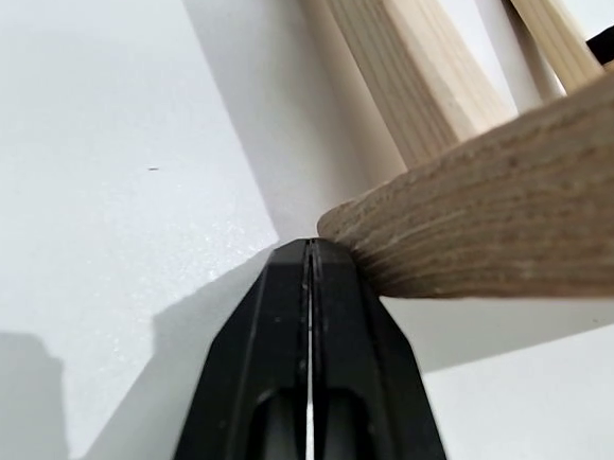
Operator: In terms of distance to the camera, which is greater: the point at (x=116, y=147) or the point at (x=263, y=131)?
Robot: The point at (x=263, y=131)
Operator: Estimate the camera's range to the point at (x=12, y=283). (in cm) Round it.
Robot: Around 8 centimetres
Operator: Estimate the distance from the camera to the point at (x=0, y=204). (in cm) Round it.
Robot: Around 8 centimetres
